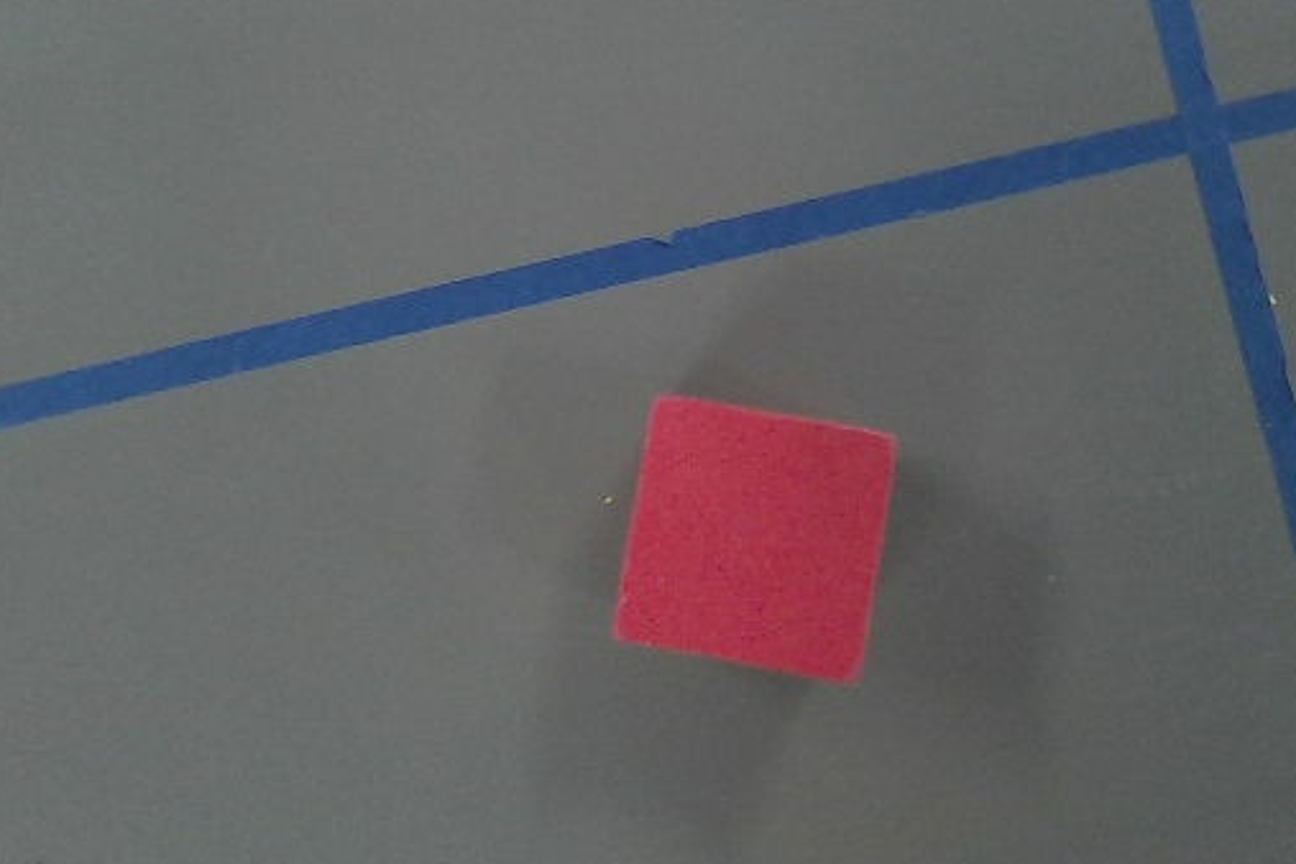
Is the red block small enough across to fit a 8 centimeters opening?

yep

